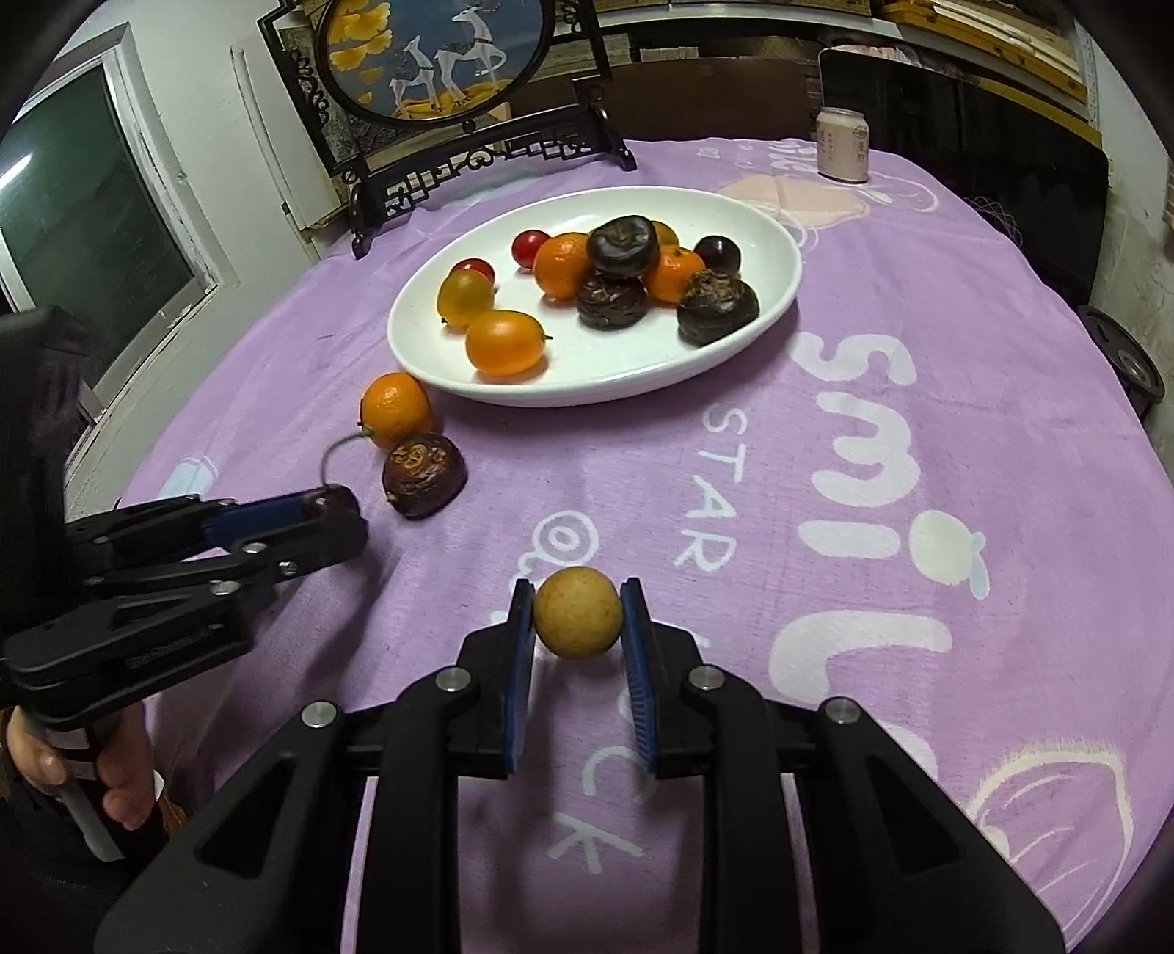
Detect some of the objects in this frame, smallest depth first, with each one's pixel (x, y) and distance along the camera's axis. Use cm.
- dark brown water chestnut: [423, 473]; 18.6 cm
- dark brown water chestnut: [715, 304]; 19.4 cm
- small orange citrus fruit: [394, 407]; 19.8 cm
- yellow-orange tomato: [500, 343]; 20.9 cm
- dark brown water chestnut: [624, 246]; 21.3 cm
- white oval plate: [585, 365]; 22.6 cm
- dark brown water chestnut: [604, 301]; 22.7 cm
- small orange citrus fruit: [667, 282]; 22.7 cm
- dark purple grape: [720, 254]; 23.3 cm
- small orange citrus fruit: [561, 265]; 24.1 cm
- yellow-orange tomato: [464, 295]; 25.0 cm
- red cherry tomato: [525, 246]; 28.3 cm
- beverage can: [843, 135]; 32.5 cm

